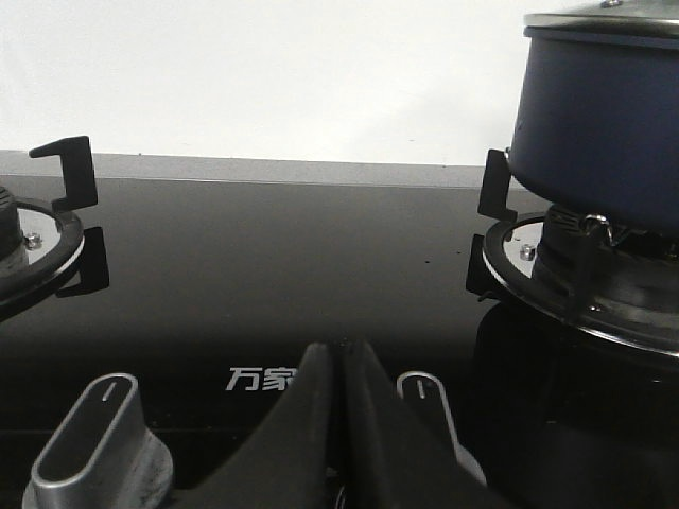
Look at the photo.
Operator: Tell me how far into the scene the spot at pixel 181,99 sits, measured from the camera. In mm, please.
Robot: It's about 527 mm away.
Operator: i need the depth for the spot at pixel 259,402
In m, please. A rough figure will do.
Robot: Maybe 0.22 m.
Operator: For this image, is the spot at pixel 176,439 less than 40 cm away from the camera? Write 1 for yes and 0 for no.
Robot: 1
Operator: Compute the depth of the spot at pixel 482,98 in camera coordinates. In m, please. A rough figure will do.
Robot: 0.55 m, roughly.
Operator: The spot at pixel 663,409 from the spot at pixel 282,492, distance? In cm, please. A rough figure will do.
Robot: approx 23 cm
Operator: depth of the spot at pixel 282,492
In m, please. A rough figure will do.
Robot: Close to 0.06 m.
